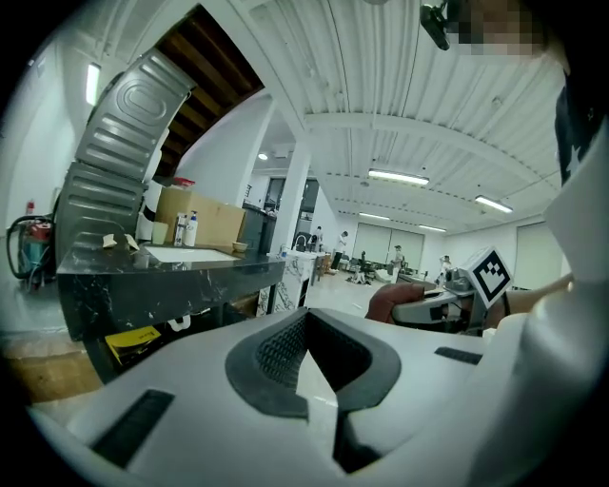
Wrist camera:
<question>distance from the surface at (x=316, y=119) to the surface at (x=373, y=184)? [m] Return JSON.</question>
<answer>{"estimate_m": 2.42}</answer>
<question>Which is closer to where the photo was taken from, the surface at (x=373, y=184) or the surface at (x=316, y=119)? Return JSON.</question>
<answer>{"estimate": "surface at (x=316, y=119)"}</answer>
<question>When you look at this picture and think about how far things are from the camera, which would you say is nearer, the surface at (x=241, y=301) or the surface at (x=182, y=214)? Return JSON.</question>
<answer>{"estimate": "surface at (x=182, y=214)"}</answer>
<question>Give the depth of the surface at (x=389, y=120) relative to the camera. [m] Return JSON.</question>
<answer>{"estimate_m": 1.42}</answer>
